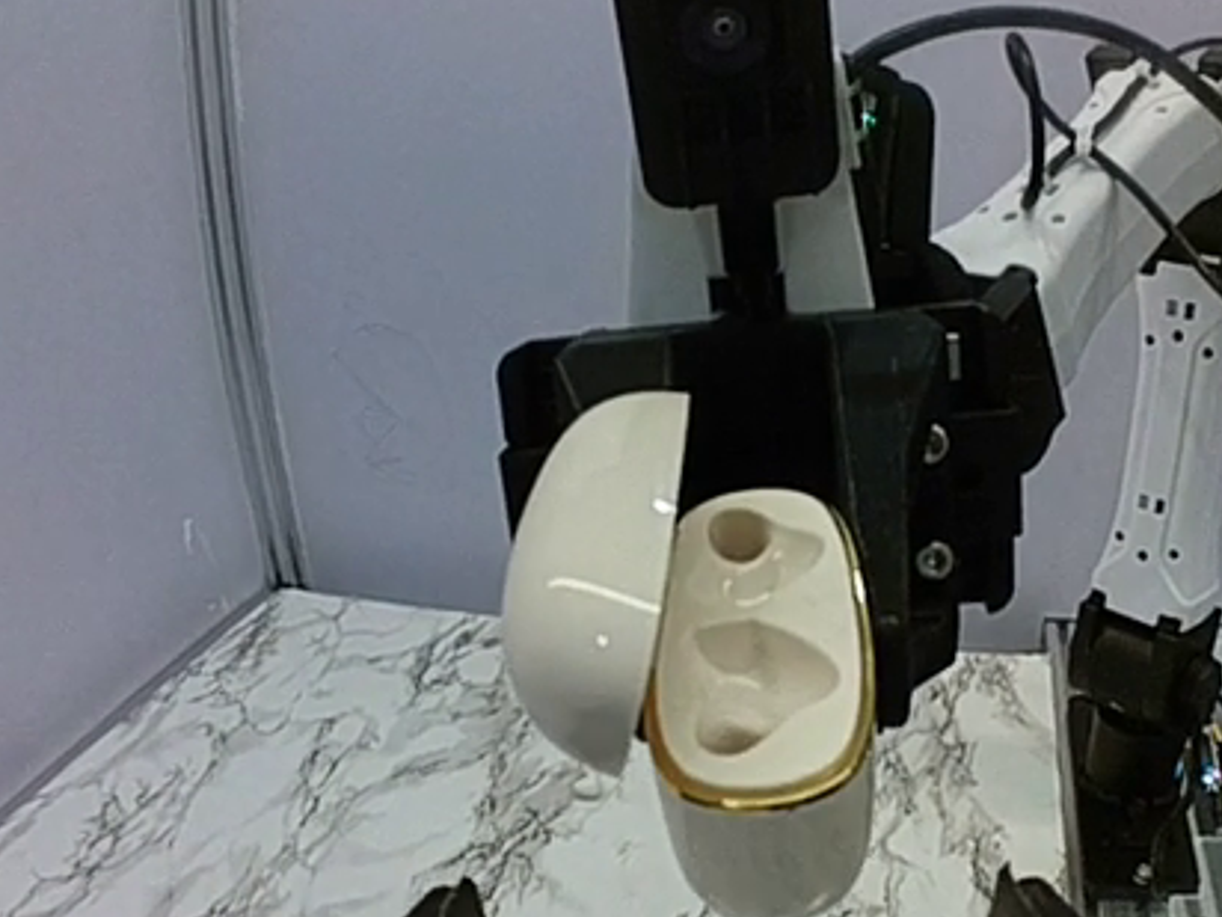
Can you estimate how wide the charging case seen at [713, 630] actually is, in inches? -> Maybe 1.9 in.
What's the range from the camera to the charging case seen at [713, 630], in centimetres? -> 10.0 cm from the camera.
